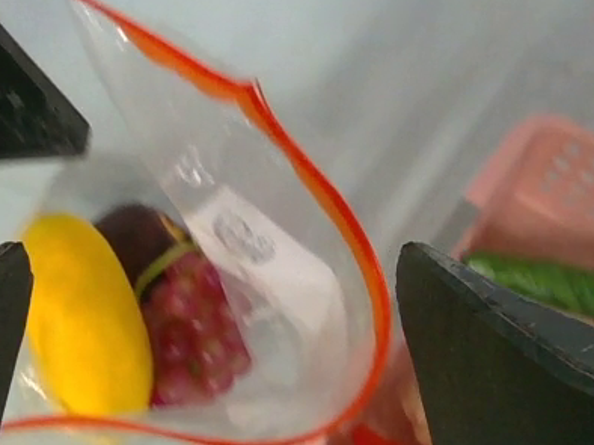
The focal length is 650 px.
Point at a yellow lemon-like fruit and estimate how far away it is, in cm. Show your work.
Position in the image: (88, 331)
Edge pixels: (51, 215), (111, 414)
Span in pixels = √((111 - 51)² + (414 - 215)²) = 208 px
Real span ≈ 9.3 cm
Depth = focal length · real span / span in pixels = 650 · 9.3 / 208 = 29.1 cm
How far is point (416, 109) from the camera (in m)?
0.43
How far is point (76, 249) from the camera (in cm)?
29.2
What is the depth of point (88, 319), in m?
0.28
